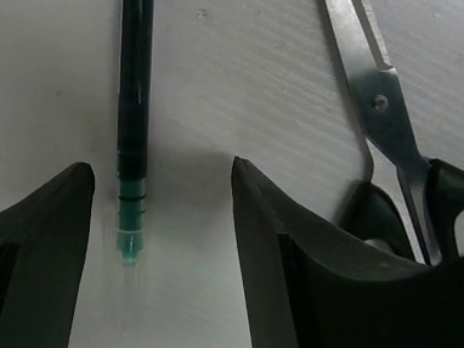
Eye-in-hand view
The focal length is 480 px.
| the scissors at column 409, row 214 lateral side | Right |
